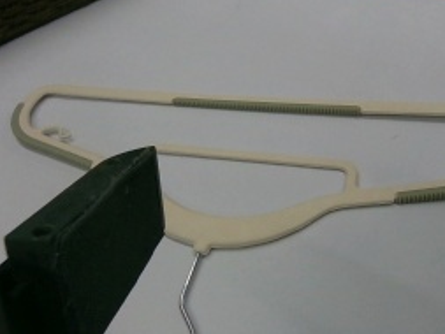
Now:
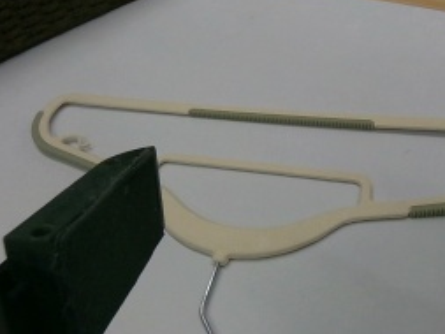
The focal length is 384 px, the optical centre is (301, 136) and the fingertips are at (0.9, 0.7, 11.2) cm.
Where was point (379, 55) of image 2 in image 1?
[368, 40]
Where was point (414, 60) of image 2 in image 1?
[404, 45]
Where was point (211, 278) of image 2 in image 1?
[191, 268]
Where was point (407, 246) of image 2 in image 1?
[393, 233]
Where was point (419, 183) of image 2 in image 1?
[406, 169]
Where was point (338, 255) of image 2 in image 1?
[322, 243]
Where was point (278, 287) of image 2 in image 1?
[261, 276]
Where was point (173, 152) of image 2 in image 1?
[156, 141]
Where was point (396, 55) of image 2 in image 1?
[386, 40]
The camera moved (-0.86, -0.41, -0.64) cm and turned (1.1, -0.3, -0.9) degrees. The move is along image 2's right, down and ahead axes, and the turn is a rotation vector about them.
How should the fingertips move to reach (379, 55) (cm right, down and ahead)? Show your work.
In image 1: (368, 40)
Lens distortion: small
Without the rotation = (368, 40) rotated by (-1.1, 0.3, 0.9) degrees = (371, 49)
Disparity in x = 371 − 379 = -8 px, too small to triangulate
Depth by eye ≈ 35.4 cm
Right of the camera = (x − centre x) × depth / focal length = (379 − 301) × 35.4 / 384 = 7.2 cm
Down from the camera = (y − centre y) × depth / focal length = (55 − 136) × 35.4 / 384 = -7.5 cm
Offset = (right, down, depth) − fingertips = (7.2, -7.5, 35.4) − (0.9, 0.7, 11.2) = (6.3, -8.2, 24.2) cm
Would the fingertips close on that exact spot? no
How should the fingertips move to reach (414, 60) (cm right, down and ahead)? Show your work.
In image 1: (404, 45)
Lens distortion: small
Without the rotation = (404, 45) rotated by (-1.1, 0.3, 0.9) degrees = (407, 54)
Disparity in x = 407 − 414 = -7 px, too small to triangulate
Depth by eye ≈ 34.2 cm
Right of the camera = (x − centre x) × depth / focal length = (414 − 301) × 34.2 / 384 = 10.1 cm
Down from the camera = (y − centre y) × depth / focal length = (60 − 136) × 34.2 / 384 = -6.8 cm
Offset = (right, down, depth) − fingertips = (10.1, -6.8, 34.2) − (0.9, 0.7, 11.2) = (9.2, -7.5, 23.0) cm
Would the fingertips close on that exact spot? no
